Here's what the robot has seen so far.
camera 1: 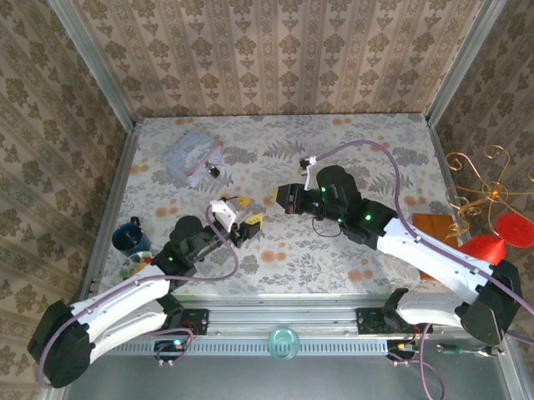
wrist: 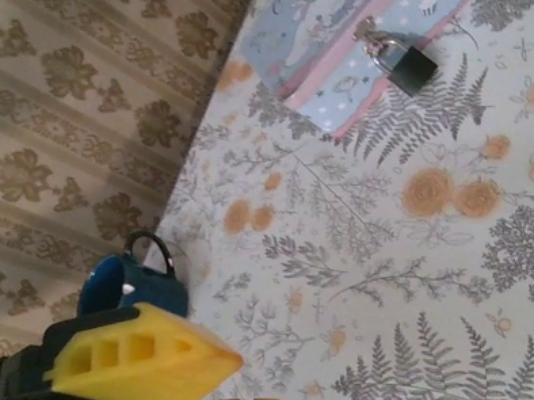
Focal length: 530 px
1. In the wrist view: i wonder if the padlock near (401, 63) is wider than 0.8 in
yes
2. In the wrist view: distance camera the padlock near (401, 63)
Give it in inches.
17 in
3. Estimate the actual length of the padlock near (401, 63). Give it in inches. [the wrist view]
3 in
